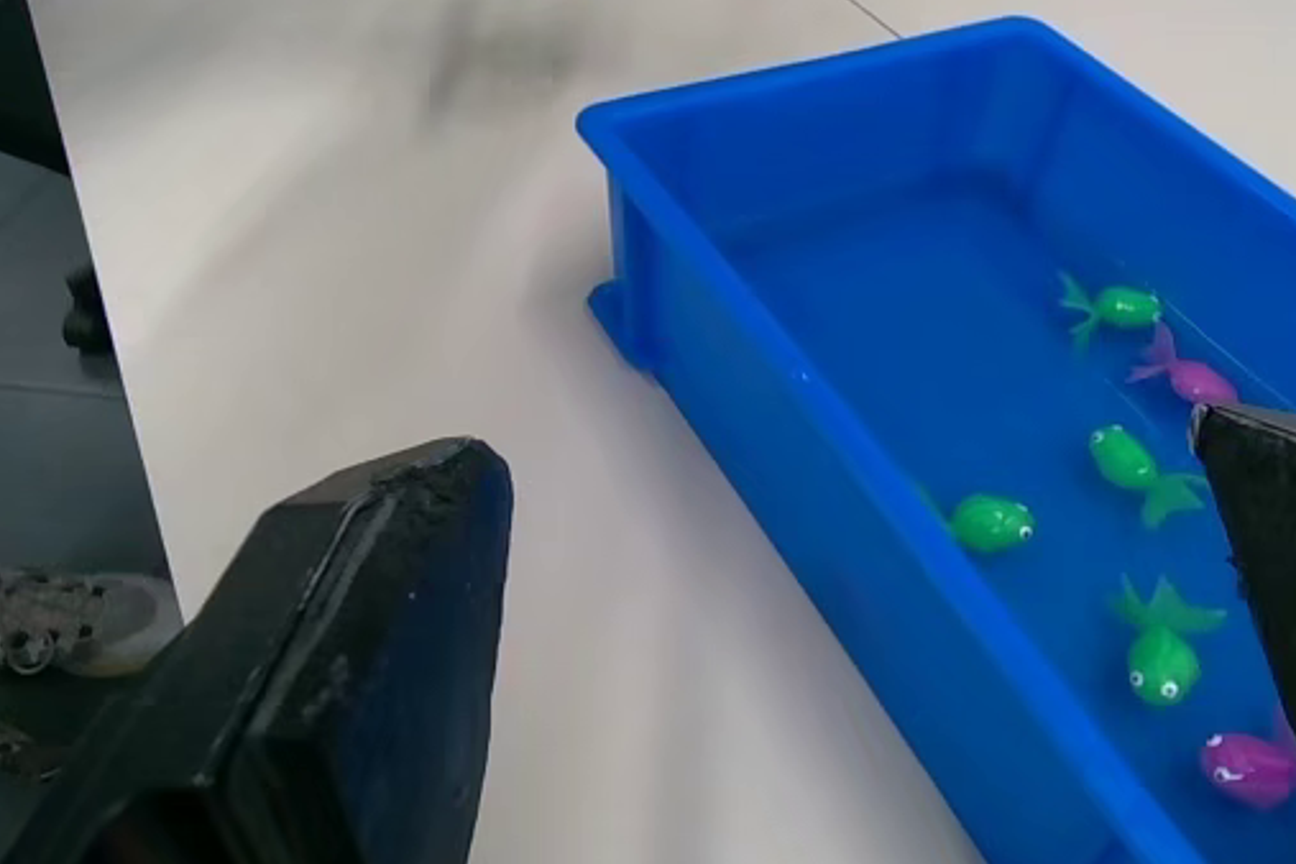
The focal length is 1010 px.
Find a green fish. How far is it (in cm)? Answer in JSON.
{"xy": [1123, 458], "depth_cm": 31.9}
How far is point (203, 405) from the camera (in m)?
0.333
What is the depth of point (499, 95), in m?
0.466
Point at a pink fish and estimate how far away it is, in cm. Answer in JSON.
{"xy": [1197, 382], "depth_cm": 34.8}
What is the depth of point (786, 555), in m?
0.303
